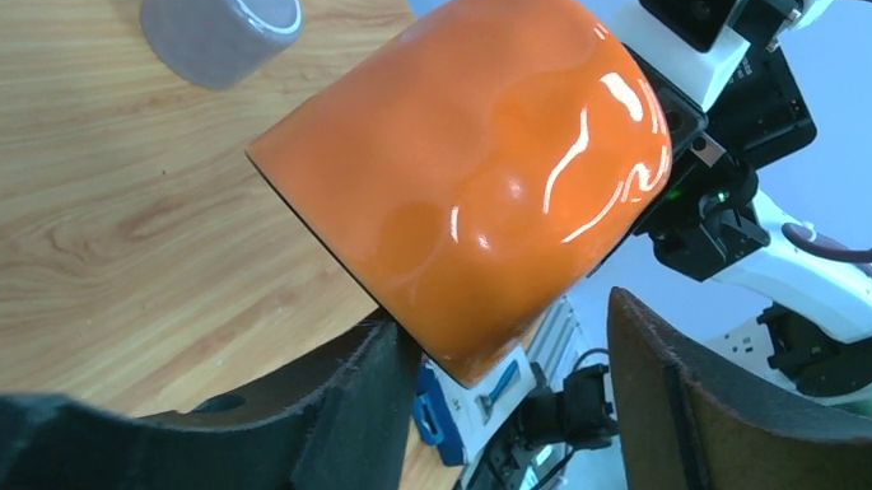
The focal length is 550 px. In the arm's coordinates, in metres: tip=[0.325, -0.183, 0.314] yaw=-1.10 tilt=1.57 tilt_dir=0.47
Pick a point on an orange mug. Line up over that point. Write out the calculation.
Orange mug: pixel (466, 167)
Spot straight below the gripper: (12, 465)
Gap right in the picture: about -0.047 m (as if seen from straight overhead; perspective puts the point's pixel right of the landing spot)
Gap up in the picture: about -0.001 m
Picture right, in the arm's axes = (cos(yaw), sin(yaw)) = (cos(-1.10), sin(-1.10)) = (0.454, -0.891)
Picture up, in the arm's axes = (-sin(yaw), cos(yaw)) = (0.891, 0.454)
Move = gap right * picture right + gap up * picture up = -0.047 * (0.454, -0.891) + (-0.001) * (0.891, 0.454) = (-0.022, 0.041) m
Target = tip + move = (0.325, -0.183) + (-0.022, 0.041) = (0.303, -0.142) m
Distance to move = sqrt((-0.022)^2 + 0.041^2) = 0.047 m
Lined up before the move (within 0.02 m)? 0.047 >= 0.02, so no
